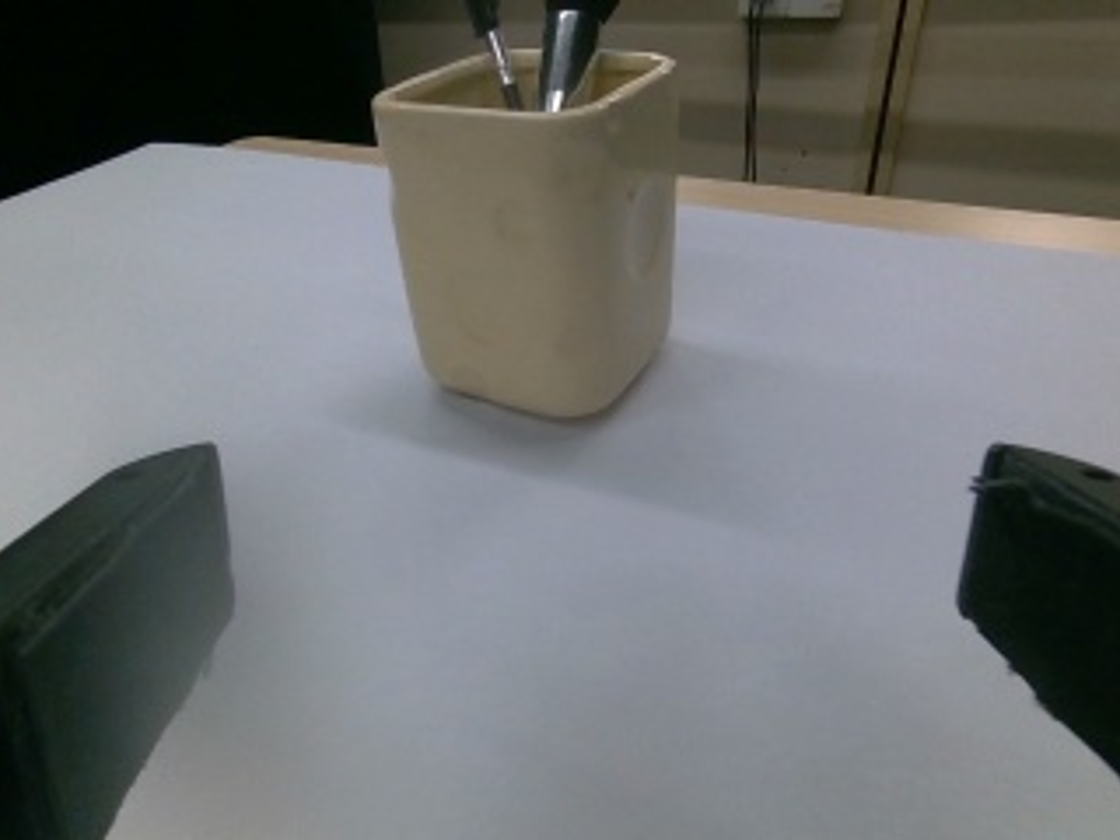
1. Judging by the image, how wide do you think the cup at (537, 225) is?
Roughly 0.094 metres.
